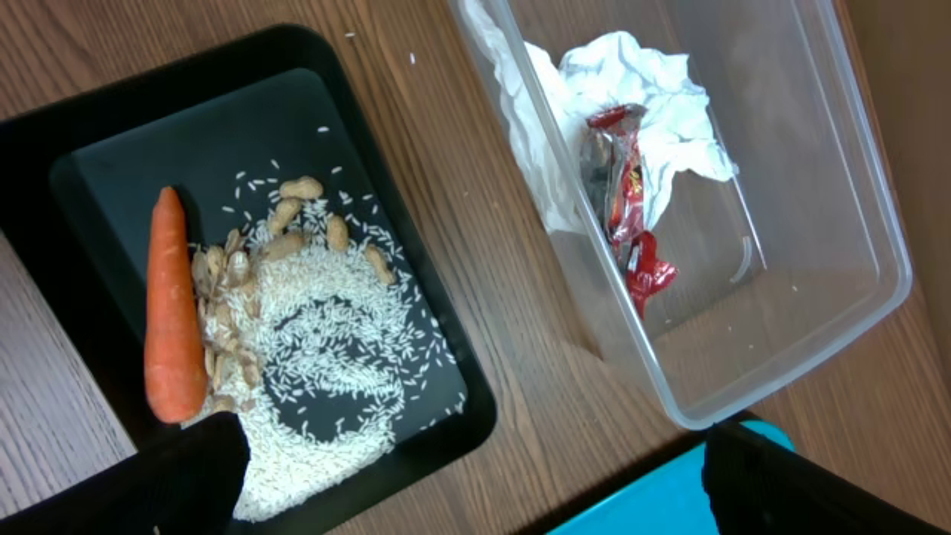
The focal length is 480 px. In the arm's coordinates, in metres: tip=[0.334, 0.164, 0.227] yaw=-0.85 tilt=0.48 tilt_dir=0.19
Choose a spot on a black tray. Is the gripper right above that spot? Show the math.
Black tray: pixel (83, 265)
Spot straight below the gripper: (386, 304)
Error right in the picture ≈ -0.172 m
Error up in the picture ≈ 0.026 m
Picture right, in the arm's axes = (cos(yaw), sin(yaw)) = (cos(-0.85), sin(-0.85)) = (0.660, -0.751)
Picture up, in the arm's axes = (-sin(yaw), cos(yaw)) = (0.751, 0.660)
Move = error right × picture right + error up × picture up = -0.172 × (0.660, -0.751) + 0.026 × (0.751, 0.660) = (-0.094, 0.146) m
Target = tip + move = (0.334, 0.164) + (-0.094, 0.146) = (0.240, 0.310) m
Distance to move = √((-0.094)² + 0.146²) = 0.174 m
Lined up (within 0.02 m)? 0.174 ≥ 0.02, so no
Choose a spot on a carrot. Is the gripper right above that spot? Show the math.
Carrot: pixel (176, 379)
Spot straight below the gripper: (386, 304)
Error right in the picture ≈ -0.118 m
Error up in the picture ≈ -0.037 m
Picture right, in the arm's axes = (cos(yaw), sin(yaw)) = (cos(-0.85), sin(-0.85)) = (0.660, -0.751)
Picture up, in the arm's axes = (-sin(yaw), cos(yaw)) = (0.751, 0.660)
Move = error right × picture right + error up × picture up = -0.118 × (0.660, -0.751) + (-0.037) × (0.751, 0.660) = (-0.106, 0.064) m
Target = tip + move = (0.334, 0.164) + (-0.106, 0.064) = (0.228, 0.228) m
Distance to move = √((-0.106)² + 0.064²) = 0.124 m
Lined up (within 0.02 m)? 0.124 ≥ 0.02, so no
